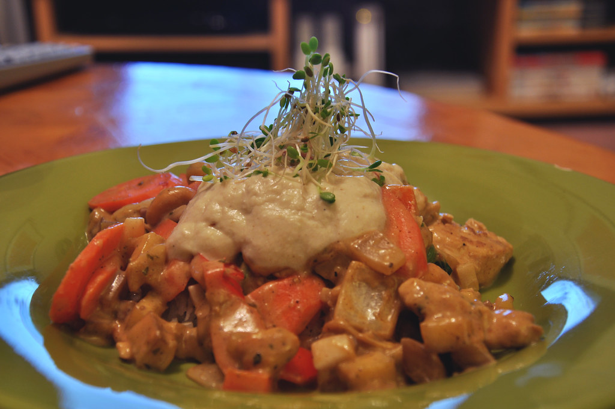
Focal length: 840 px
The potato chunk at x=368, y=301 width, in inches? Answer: 0.9
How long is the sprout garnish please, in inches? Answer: 3.6
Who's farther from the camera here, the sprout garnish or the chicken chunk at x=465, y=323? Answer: sprout garnish
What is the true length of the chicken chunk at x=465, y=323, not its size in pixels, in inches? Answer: 1.6
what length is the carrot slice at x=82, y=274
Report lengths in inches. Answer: 1.5
